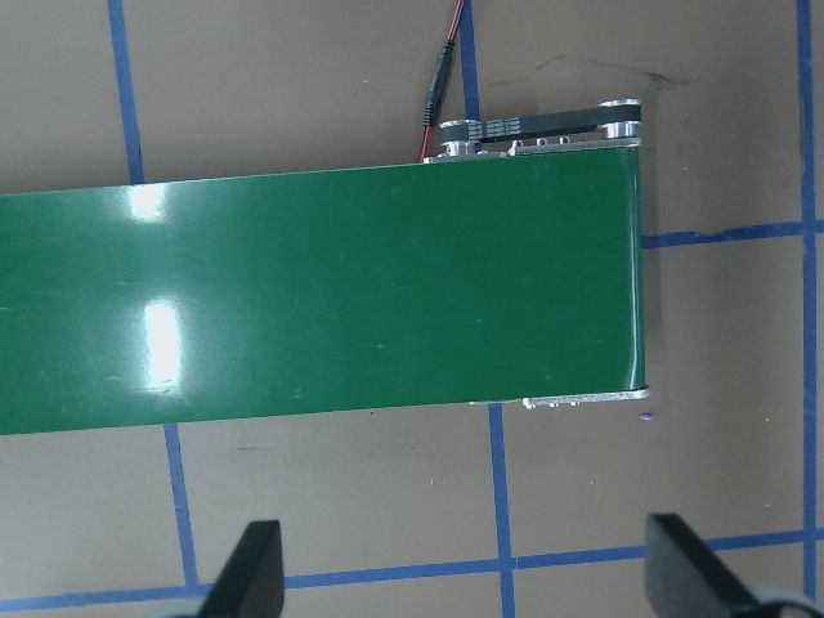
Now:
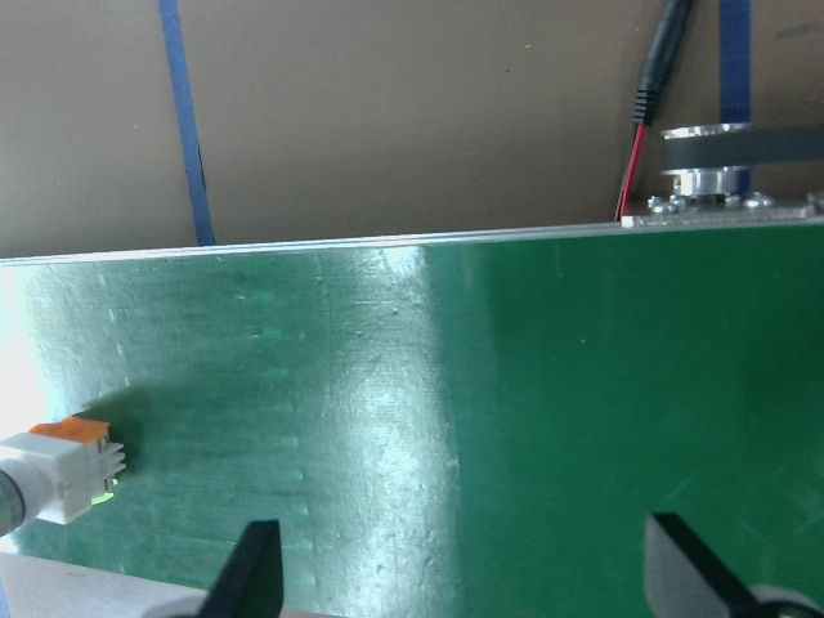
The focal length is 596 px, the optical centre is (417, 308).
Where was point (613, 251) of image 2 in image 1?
[420, 174]
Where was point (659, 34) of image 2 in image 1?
[434, 79]
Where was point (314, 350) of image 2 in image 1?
[252, 241]
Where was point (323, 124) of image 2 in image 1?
[236, 119]
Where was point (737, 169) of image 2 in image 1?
[474, 142]
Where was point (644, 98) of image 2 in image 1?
[428, 112]
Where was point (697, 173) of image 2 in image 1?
[456, 144]
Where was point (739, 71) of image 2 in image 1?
[474, 102]
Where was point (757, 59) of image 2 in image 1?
[482, 96]
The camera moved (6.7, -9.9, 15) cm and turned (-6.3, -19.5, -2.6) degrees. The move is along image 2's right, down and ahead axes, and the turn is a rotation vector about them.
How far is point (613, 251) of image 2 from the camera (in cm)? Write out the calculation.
Match in image 1: (420, 174)
Lens distortion: small
With the camera's turn undone = (420, 174) rotated by (6.3, 19.5, 2.6) degrees = (644, 96)
Shift in y = 96 - 251 = -155 px
Pixels from centre = 96 - 308 = -212 px
Depth = (focal length × move down - pixels from centre × move ahead) / shift = (596 × (-9.9) - (-212) × 15) / (-155) = (-5900.4 - (-3180)) / (-155) = -2720.4 / (-155) = 17.6 cm
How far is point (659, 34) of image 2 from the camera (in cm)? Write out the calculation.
Match in image 1: (434, 79)
Lens distortion: small
With the camera's turn undone = (434, 79) rotated by (6.3, 19.5, 2.6) degrees = (668, -16)
Shift in y = -16 - 34 = -50 px
Pixels from centre = -16 - 308 = -324 px
Depth = (focal length × move down - pixels from centre × move ahead) / shift = (596 × (-9.9) - (-324) × 15) / (-50) = (-5900.4 - (-4860)) / (-50) = -1040.4 / (-50) = 20.8 cm
